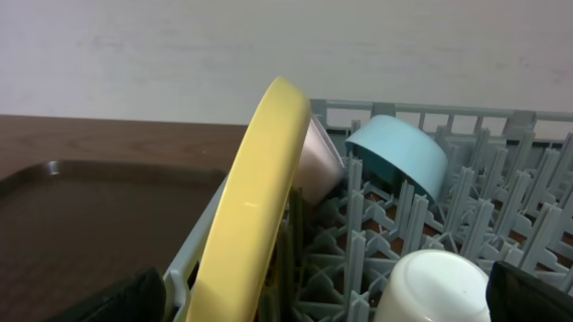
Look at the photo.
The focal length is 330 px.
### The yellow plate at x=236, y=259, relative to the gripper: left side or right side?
Looks like left.

